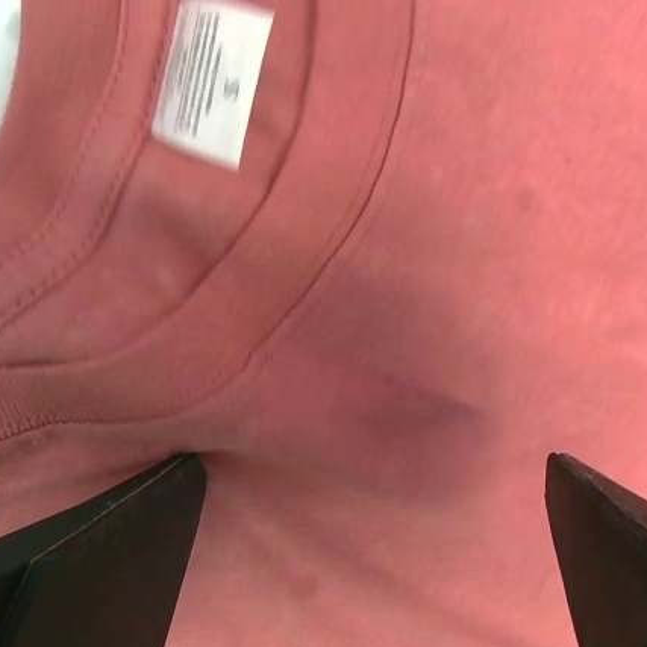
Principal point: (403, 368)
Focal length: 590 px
(1) xyz of the small white label relative to the camera, in centimetres, axes x forward, y left, z up.
Solution: (12.5, 3.9, 7.1)
